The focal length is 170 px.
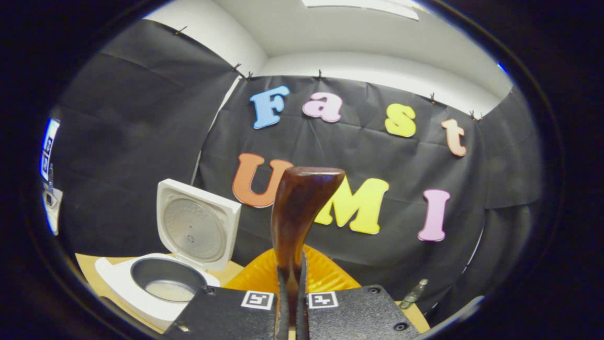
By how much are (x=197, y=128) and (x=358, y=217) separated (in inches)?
44.33

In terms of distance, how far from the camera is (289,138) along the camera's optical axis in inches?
36.50

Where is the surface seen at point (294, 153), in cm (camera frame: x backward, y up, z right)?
(-89.7, 9.9, -4.0)

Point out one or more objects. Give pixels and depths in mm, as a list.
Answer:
- dark brown wooden spoon (297, 218): 85 mm

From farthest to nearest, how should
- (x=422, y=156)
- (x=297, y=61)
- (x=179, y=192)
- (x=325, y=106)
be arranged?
1. (x=297, y=61)
2. (x=325, y=106)
3. (x=422, y=156)
4. (x=179, y=192)

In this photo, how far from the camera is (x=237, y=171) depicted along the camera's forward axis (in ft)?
2.83

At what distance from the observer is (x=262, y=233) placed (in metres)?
0.74

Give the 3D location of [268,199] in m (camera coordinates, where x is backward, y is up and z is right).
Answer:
(-0.806, -0.167, -0.164)

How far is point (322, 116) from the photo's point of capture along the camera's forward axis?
95.4cm

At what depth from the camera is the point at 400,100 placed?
93.2 cm

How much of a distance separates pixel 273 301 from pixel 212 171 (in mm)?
957

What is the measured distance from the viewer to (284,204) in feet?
0.28

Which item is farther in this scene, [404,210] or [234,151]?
[234,151]

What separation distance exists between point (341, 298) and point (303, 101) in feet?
3.64

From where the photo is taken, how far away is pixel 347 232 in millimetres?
720

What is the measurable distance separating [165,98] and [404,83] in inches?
82.82

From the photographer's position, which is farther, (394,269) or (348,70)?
(348,70)

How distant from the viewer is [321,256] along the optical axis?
11.4 centimetres
